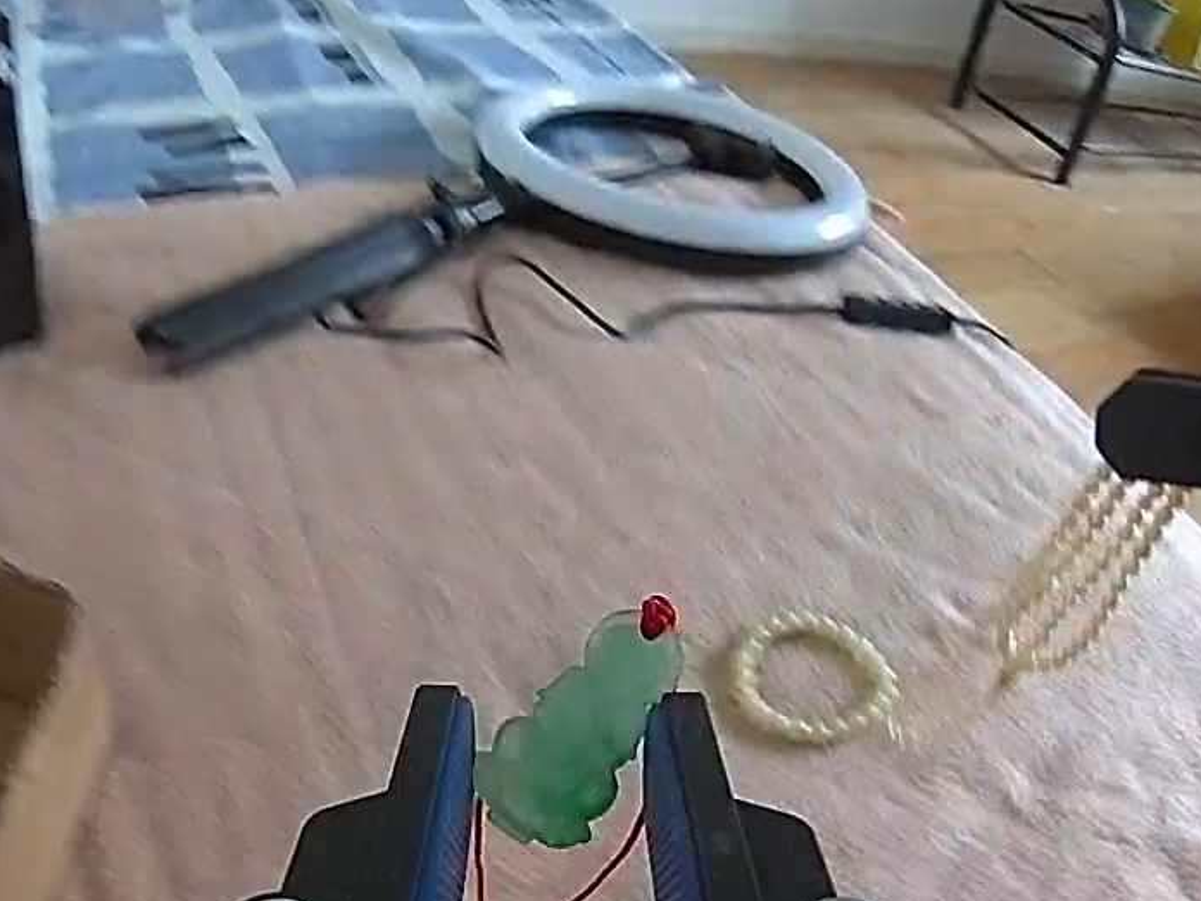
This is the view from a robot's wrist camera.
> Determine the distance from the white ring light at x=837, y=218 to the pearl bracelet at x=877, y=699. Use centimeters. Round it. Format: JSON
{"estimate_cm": 34}
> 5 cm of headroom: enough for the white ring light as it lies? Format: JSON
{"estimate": true}
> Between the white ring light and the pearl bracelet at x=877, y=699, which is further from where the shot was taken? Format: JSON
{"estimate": "white ring light"}
